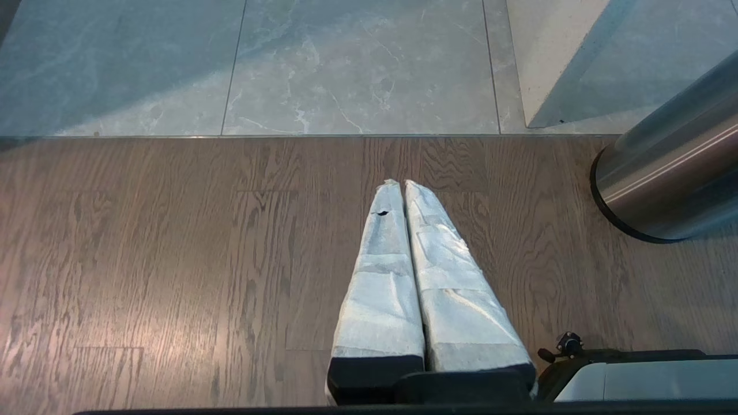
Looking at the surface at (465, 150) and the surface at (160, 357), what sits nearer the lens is the surface at (160, 357).
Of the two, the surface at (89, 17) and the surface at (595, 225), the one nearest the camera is the surface at (595, 225).
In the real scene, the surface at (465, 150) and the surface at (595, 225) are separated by twenty-nine centimetres, point to point.
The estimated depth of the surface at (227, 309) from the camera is sixty-eight centimetres.
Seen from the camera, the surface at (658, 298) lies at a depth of sixty-seven centimetres.
